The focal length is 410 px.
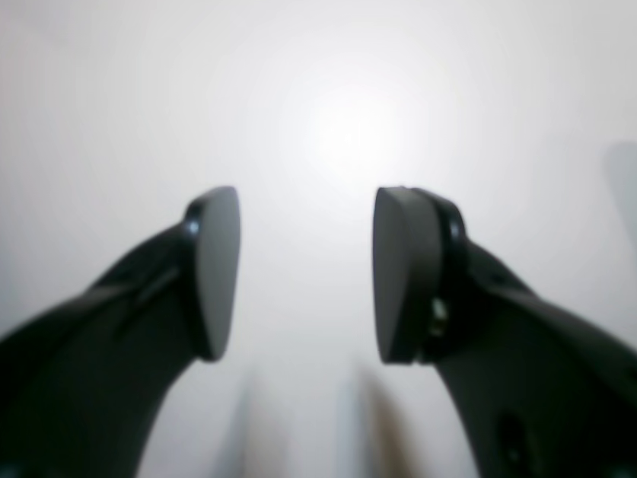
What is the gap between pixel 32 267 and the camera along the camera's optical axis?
22.4cm

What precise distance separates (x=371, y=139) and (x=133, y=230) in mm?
136

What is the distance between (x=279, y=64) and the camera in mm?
237

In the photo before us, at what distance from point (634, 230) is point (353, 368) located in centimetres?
14.4

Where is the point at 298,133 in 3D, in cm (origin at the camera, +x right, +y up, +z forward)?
(-1.1, 5.7, 22.5)

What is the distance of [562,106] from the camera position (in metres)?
0.213

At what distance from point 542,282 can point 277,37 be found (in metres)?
0.194

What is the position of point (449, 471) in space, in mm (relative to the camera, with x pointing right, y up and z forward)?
(55, -98, 174)

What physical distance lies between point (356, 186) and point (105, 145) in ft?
0.484

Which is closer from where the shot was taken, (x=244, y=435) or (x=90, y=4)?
(x=244, y=435)

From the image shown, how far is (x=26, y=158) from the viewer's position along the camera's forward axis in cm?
24.0

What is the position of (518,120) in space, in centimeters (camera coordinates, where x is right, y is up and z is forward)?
(10.2, 6.0, 21.3)

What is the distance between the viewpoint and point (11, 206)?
23.3 cm

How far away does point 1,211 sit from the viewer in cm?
23.3

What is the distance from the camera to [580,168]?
0.202m

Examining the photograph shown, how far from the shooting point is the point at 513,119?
0.214 metres

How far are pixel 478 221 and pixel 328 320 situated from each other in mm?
86

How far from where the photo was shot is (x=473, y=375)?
8.1cm

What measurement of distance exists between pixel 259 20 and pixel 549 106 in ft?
0.554
